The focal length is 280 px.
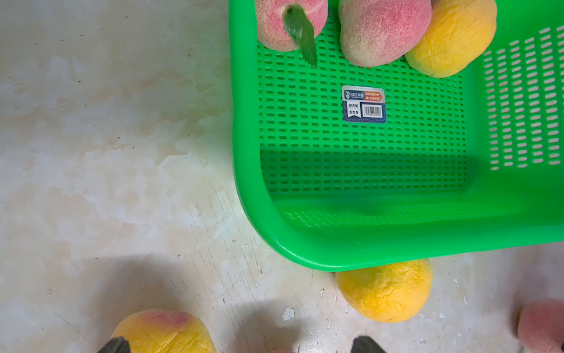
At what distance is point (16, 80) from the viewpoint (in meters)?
0.177

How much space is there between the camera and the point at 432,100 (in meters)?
0.359

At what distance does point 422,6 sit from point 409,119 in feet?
0.358

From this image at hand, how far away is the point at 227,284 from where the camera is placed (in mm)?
235

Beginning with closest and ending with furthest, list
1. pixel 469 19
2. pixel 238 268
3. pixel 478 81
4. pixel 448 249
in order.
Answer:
pixel 448 249 → pixel 238 268 → pixel 469 19 → pixel 478 81

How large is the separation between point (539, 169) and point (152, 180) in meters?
0.394

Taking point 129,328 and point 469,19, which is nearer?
point 129,328

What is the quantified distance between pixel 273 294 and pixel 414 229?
0.124 meters

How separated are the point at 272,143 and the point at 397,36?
129 mm

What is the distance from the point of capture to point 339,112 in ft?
0.970

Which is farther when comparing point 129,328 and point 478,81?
point 478,81

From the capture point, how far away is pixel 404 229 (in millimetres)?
220

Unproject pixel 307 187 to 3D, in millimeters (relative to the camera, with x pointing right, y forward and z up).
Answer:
(21, 272, -10)

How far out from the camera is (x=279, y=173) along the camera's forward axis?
260 mm

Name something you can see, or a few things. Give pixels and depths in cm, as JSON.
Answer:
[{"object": "small label", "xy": [363, 104], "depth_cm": 30.9}]

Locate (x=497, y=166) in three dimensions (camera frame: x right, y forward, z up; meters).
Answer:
(0.245, 0.375, 0.009)

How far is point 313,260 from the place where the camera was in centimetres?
16.4

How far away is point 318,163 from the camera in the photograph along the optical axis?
0.279 metres
